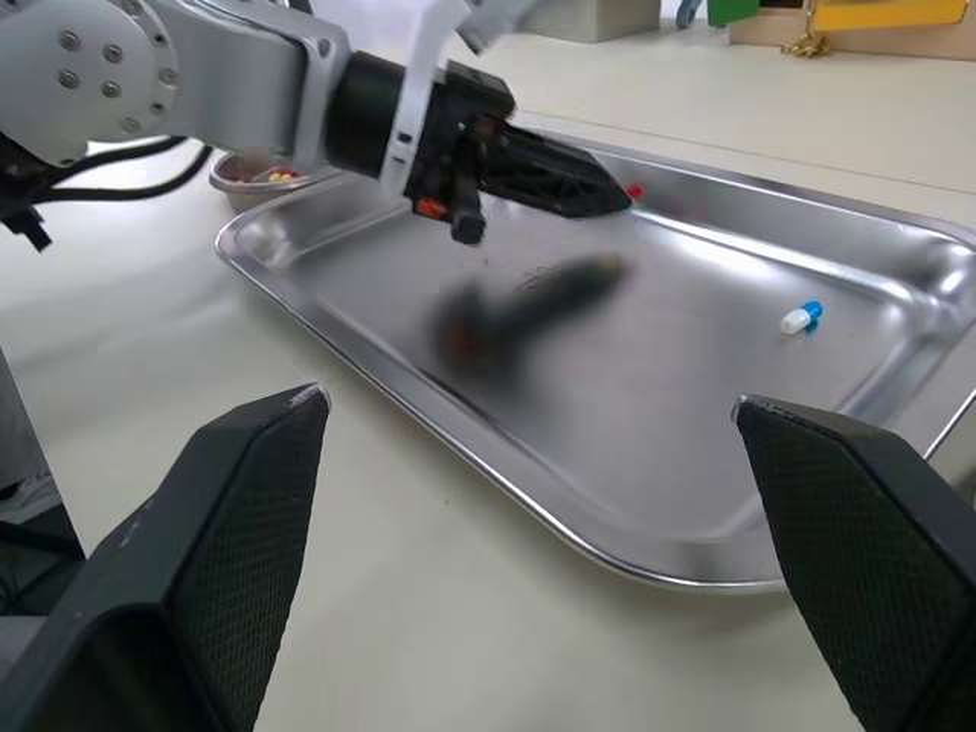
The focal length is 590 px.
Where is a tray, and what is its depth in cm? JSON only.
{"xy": [612, 438], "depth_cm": 18.9}
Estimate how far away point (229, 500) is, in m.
0.06
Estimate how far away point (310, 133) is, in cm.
24.8
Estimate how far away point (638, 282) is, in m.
0.26
